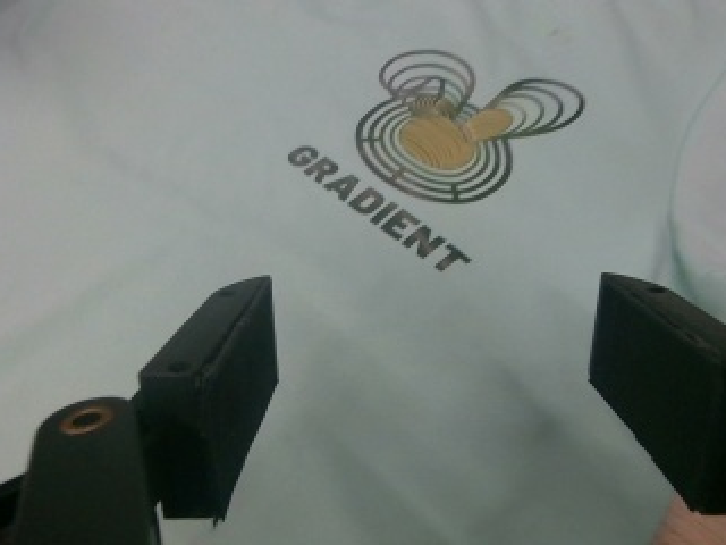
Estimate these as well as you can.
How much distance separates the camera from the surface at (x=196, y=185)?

0.158 m

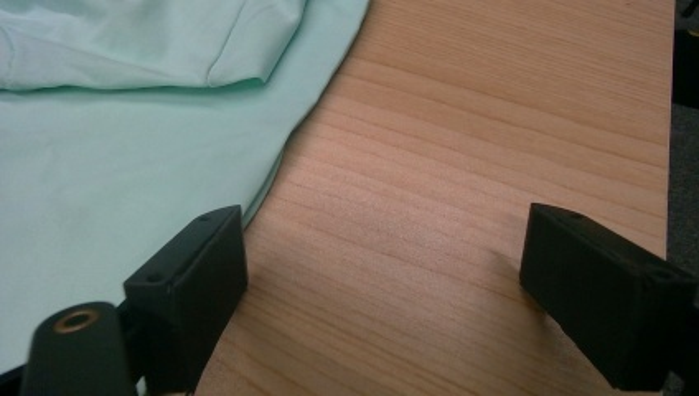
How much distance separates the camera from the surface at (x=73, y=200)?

0.115 m

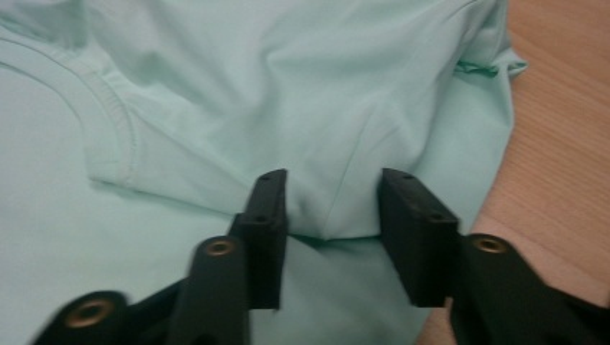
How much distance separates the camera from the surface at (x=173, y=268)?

0.105 m

